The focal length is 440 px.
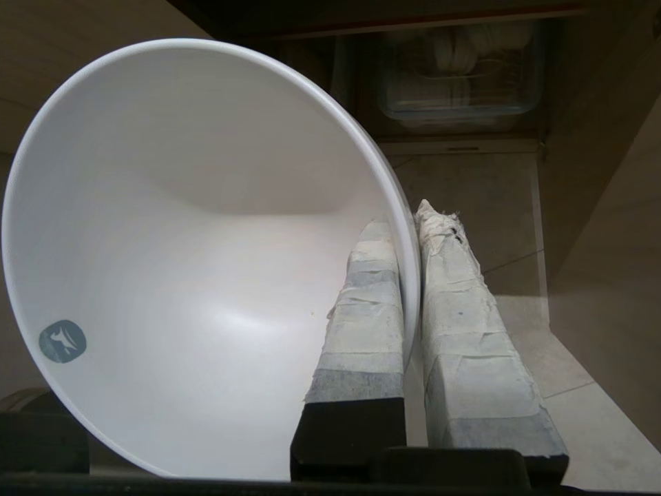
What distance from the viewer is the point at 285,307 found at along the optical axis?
181 mm

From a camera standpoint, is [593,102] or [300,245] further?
[593,102]

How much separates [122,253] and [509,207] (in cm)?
101.5

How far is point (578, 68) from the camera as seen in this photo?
0.59m

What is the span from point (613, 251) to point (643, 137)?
0.522ft

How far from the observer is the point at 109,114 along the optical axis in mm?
142

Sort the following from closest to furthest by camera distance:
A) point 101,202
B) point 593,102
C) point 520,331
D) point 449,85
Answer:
point 101,202
point 593,102
point 449,85
point 520,331

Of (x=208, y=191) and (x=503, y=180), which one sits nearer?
(x=208, y=191)

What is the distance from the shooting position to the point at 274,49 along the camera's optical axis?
0.77m

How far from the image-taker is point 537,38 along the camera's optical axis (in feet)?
2.50

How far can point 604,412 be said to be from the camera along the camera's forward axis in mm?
981

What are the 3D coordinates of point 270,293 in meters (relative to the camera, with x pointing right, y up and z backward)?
(-0.024, -0.018, -0.183)

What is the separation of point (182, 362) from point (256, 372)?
27 mm

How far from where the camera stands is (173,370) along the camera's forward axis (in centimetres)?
16.8

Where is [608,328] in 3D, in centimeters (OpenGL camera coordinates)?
(35.8, -10.4, -53.9)

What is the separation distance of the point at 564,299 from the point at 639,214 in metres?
0.44

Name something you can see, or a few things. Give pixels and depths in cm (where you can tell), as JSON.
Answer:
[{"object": "clear box", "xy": [458, 76]}, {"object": "bowl", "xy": [191, 255], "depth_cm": 18.1}]

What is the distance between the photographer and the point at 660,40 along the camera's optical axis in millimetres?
335
